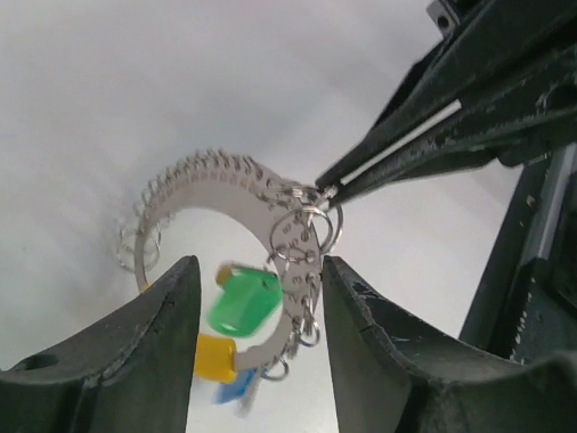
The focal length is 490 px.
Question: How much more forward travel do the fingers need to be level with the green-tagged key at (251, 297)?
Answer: That'd be 0.5 in.

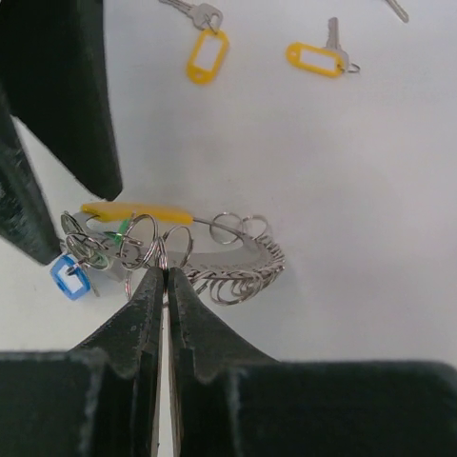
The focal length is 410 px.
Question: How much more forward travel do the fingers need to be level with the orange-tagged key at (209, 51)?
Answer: That'd be 8.5 in.

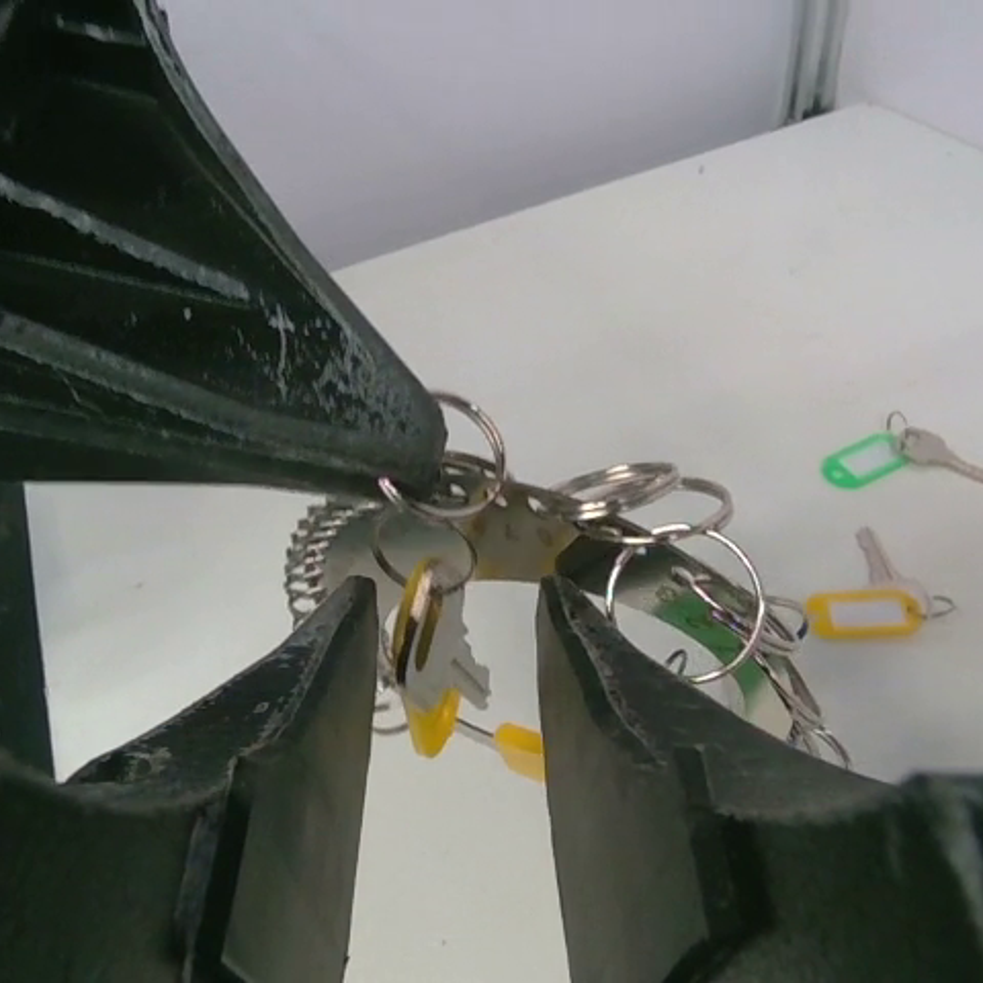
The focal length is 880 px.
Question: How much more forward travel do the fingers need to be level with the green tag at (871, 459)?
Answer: That'd be 8.1 in.

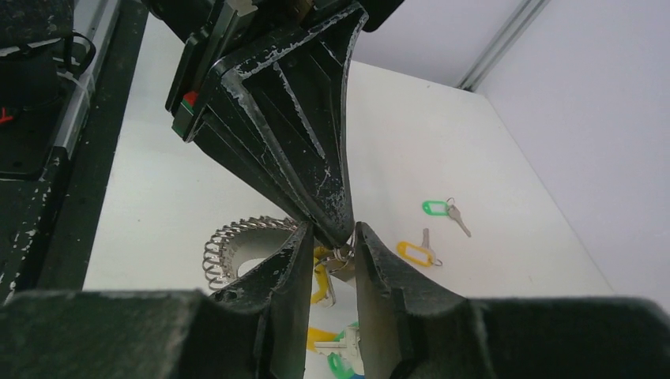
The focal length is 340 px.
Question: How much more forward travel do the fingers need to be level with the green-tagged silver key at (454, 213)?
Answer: That'd be 8.0 in.

